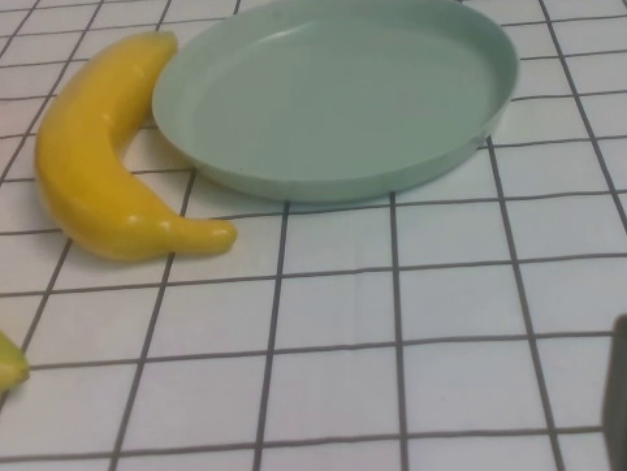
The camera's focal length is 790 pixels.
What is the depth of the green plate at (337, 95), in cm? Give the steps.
Physical span ≈ 18.5 cm
Opposite edges: (153, 112), (515, 79)
Span in the image = √((515 − 153)² + (112 − 79)²) = 364 px
Distance from the camera = focal length × physical span / span in the image = 790 × 18.5 / 364 = 40.2 cm
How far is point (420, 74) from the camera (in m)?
0.438
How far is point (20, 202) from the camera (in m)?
0.391
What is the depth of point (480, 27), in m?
0.444
